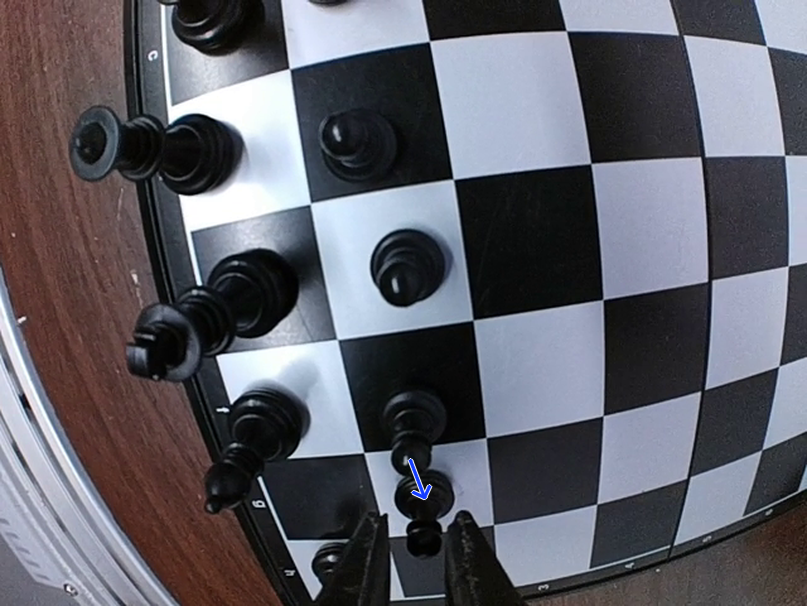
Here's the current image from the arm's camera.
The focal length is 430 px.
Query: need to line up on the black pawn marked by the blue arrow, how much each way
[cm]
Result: 0.2 centimeters to the right / 0.1 centimeters up
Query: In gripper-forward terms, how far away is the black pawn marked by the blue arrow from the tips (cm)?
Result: 0.9 centimeters
